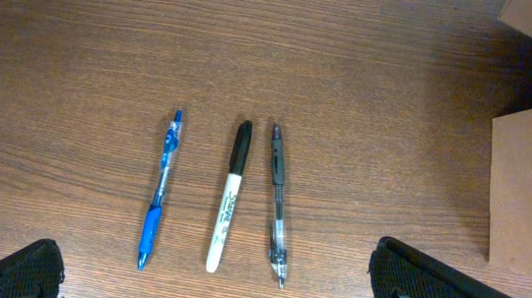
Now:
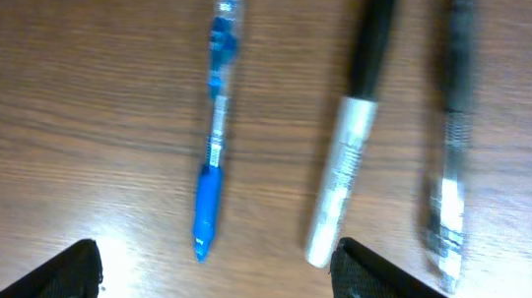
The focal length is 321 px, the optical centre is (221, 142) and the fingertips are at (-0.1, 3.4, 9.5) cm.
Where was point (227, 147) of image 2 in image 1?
[165, 197]
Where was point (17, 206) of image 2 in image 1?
[14, 230]
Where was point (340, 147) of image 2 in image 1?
[225, 198]
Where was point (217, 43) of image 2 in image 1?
[168, 141]
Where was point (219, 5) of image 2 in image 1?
[171, 123]
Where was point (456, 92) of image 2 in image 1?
[277, 175]
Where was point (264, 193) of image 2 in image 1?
[183, 226]
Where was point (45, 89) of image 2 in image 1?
[62, 154]
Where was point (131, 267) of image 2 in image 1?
[89, 278]
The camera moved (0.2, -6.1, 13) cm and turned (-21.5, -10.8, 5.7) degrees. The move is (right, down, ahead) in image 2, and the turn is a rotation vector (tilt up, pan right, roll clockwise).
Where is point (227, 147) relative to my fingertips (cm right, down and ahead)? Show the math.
Match in image 1: (165, 197)
Lens distortion: small
Without the rotation = (165, 197) rotated by (21.5, 10.8, -5.7) degrees = (226, 77)
Shift in y = 77 - 147 = -70 px
Pixels from centre = 77 - 142 = -65 px
Depth = (focal length · move down - pixels from centre · move ahead) / shift = (321 · (-6.1) - (-65) · 13) / (-70) = (-1958.1 - (-845)) / (-70) = -1113.1 / (-70) = 15.9 cm
Right of the camera = (x - centre x) · depth / focal length = (227 - 221) · 15.9 / 321 = 0.3 cm
Down from the camera = (y - centre y) · depth / focal length = (147 - 142) · 15.9 / 321 = 0.2 cm
Offset = (right, down, depth) - fingertips = (0.3, 0.2, 15.9) - (-0.1, 3.4, 9.5) = (0.4, -3.2, 6.4) cm
Between the fingers? no
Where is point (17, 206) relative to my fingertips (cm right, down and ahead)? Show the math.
Match in image 1: (14, 230)
Lens distortion: small
Without the rotation = (14, 230) rotated by (21.5, 10.8, -5.7) degrees = (100, 120)
Shift in y = 120 - 206 = -86 px
Pixels from centre = 120 - 142 = -22 px
Depth = (focal length · move down - pixels from centre · move ahead) / shift = (321 · (-6.1) - (-22) · 13) / (-86) = (-1958.1 - (-286)) / (-86) = -1672.1 / (-86) = 19.4 cm
Right of the camera ≈ -12.5 cm
Down from the camera ≈ 3.9 cm
Offset = (right, down, depth) - fingertips = (-12.5, 3.9, 19.4) - (-0.1, 3.4, 9.5) = (-12.4, 0.5, 9.9) cm
Between the fingers? no
